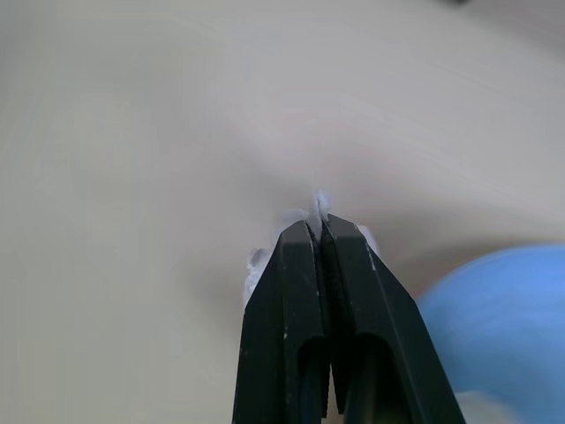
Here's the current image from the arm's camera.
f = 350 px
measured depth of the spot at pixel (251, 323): 0.063 m
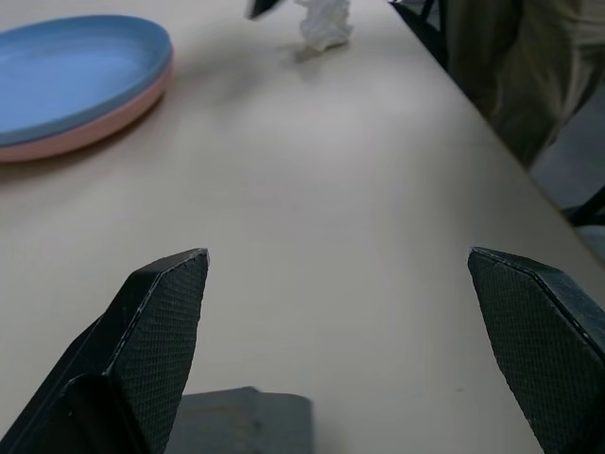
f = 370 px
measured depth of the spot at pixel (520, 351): 0.077 m
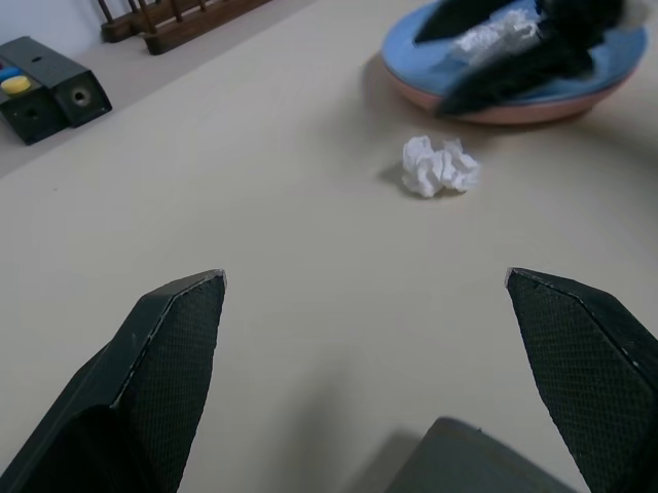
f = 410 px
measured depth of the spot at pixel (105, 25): 0.500 m
